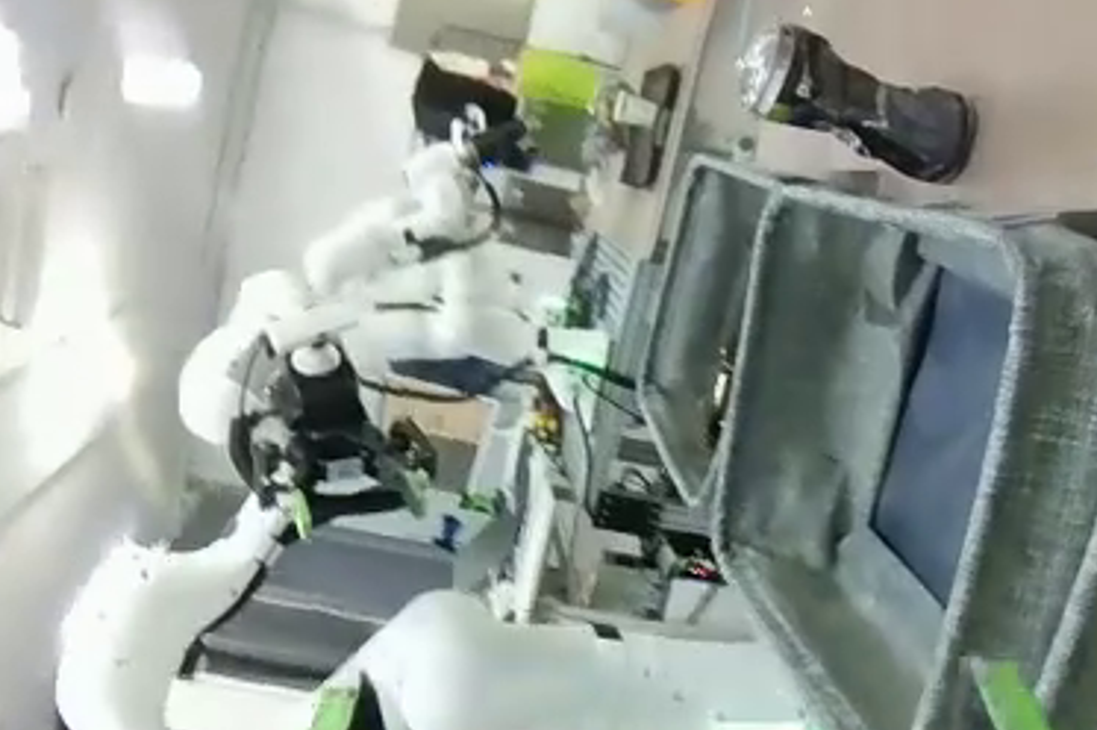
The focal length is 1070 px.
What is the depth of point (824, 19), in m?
0.885
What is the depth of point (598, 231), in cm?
291.0
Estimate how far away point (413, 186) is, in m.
2.475
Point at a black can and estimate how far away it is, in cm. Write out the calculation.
Pixel: (860, 104)
Edges: (742, 56), (971, 149)
Size in pixels = √((971 - 742)² + (149 - 56)²) = 247 px
True size ≈ 14.3 cm
Depth = focal length × true size / size in pixels = 1070 × 14.3 / 247 = 61.9 cm
